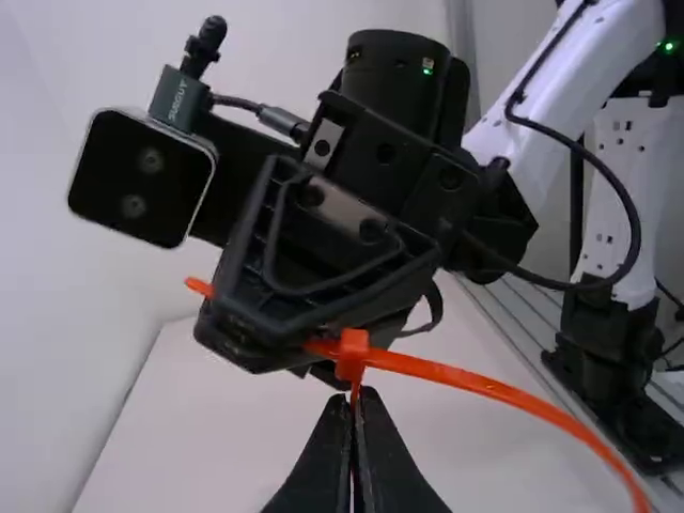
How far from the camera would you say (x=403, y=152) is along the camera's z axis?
0.149 metres

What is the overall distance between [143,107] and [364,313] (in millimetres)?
867

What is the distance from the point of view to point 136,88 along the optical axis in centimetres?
78.8

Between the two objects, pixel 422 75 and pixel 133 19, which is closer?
pixel 422 75

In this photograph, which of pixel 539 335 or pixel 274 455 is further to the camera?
pixel 539 335

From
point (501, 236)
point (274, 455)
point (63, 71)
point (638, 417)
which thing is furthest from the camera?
point (63, 71)

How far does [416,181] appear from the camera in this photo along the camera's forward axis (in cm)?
14.9

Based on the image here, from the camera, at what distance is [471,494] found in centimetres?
46.6

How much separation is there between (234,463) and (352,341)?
0.573 m

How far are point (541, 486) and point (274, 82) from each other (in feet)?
2.600

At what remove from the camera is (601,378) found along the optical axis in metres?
0.461

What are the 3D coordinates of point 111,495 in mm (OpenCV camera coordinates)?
(-330, 323, 568)

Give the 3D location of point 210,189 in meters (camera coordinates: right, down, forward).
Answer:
(-0.056, -0.028, 0.166)

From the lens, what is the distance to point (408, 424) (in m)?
0.572

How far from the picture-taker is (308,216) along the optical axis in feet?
0.420

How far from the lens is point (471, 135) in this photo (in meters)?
0.298

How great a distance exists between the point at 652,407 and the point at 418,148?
1.616ft
